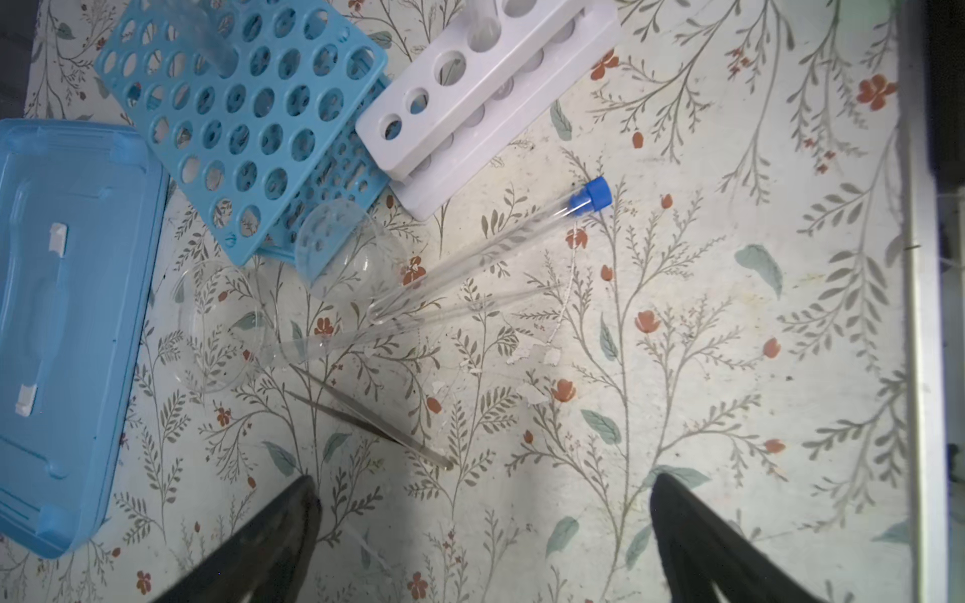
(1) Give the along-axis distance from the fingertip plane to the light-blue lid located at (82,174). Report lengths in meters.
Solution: 0.266
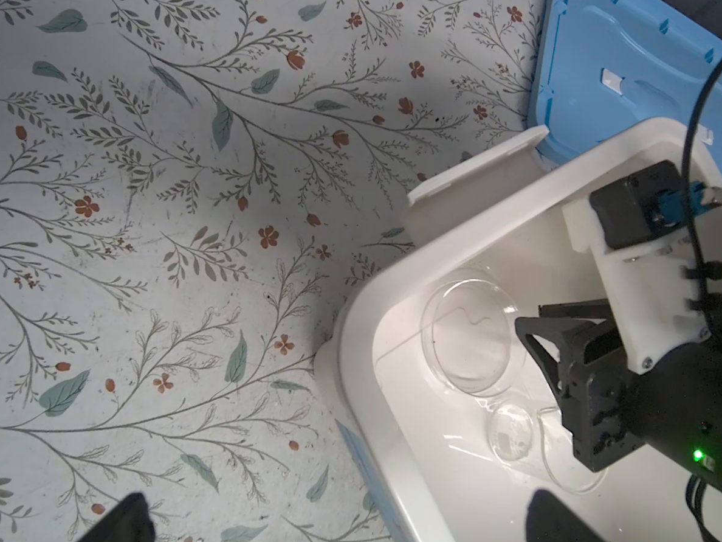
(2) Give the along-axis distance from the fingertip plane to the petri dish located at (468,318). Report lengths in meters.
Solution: 0.245
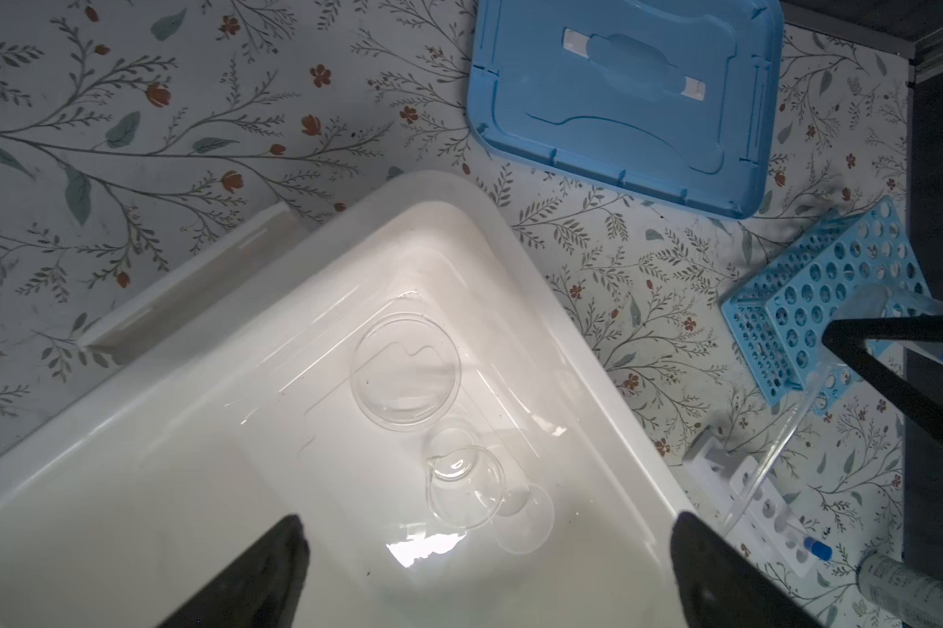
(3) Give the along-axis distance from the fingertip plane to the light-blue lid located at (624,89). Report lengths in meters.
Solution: 0.369
